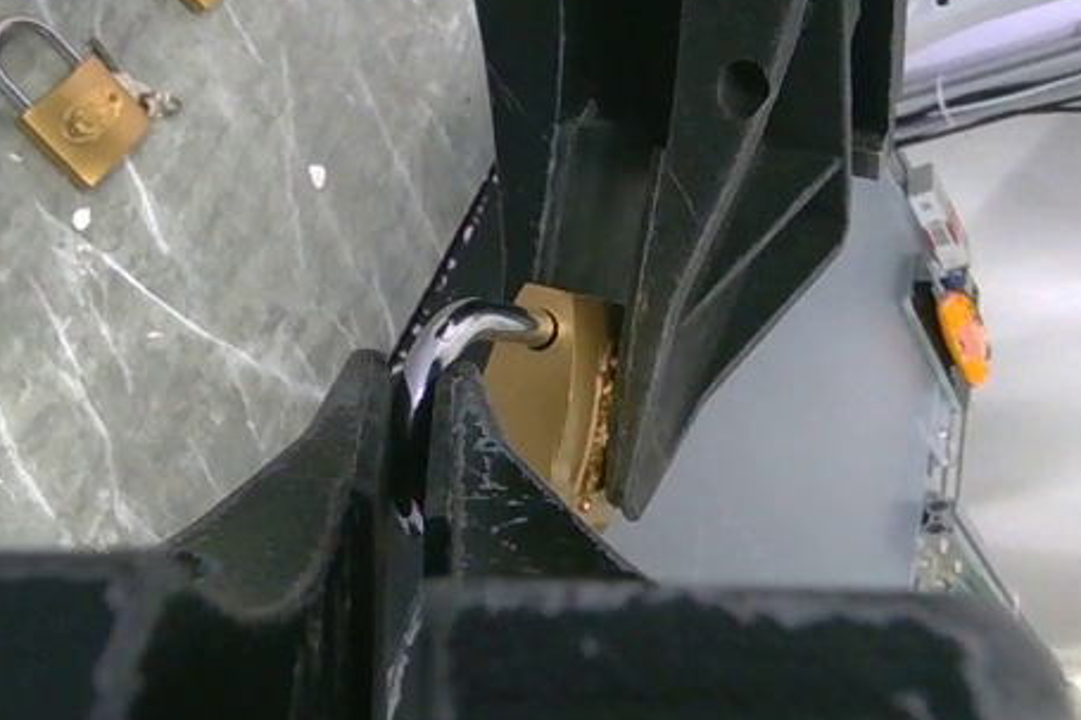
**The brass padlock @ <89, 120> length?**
2.3 in

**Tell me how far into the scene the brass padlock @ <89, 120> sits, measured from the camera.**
13.5 in

